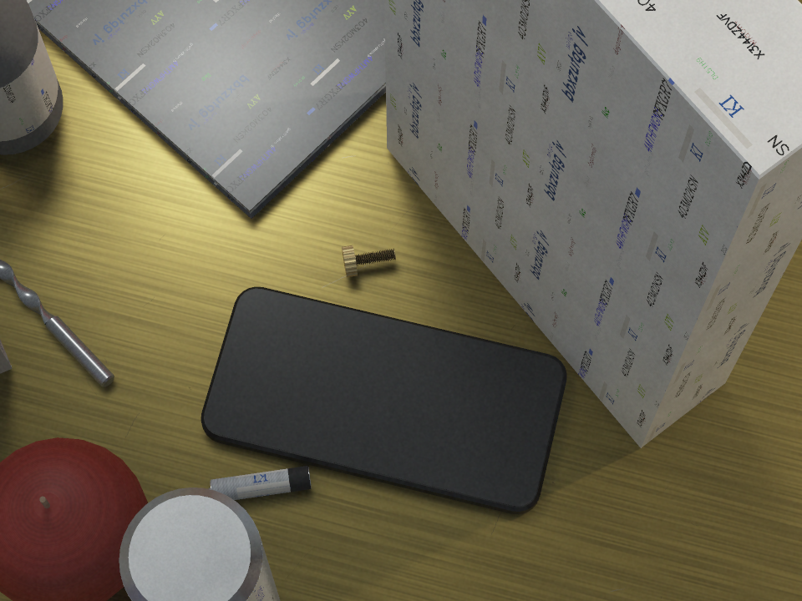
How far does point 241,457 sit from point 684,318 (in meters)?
0.24

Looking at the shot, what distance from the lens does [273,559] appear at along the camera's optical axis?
812mm

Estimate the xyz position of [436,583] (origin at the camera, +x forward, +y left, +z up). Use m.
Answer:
(0.808, -0.016, -0.124)

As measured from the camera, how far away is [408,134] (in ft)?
2.74

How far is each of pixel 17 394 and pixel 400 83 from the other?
0.23 m

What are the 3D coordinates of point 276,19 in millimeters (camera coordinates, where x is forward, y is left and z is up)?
(895, 60, 137)

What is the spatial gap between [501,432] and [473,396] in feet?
0.07

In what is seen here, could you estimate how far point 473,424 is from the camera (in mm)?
825

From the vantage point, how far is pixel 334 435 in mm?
823

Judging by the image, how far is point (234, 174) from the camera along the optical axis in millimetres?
866

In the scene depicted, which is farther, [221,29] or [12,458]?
[221,29]

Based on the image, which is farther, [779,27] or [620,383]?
[620,383]

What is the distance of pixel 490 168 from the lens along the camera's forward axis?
2.509 ft

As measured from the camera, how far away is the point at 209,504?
0.68 meters

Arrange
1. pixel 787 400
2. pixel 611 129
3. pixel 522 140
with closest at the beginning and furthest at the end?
pixel 611 129
pixel 522 140
pixel 787 400

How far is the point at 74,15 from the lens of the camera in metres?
0.90

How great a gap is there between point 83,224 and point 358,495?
18.5 centimetres
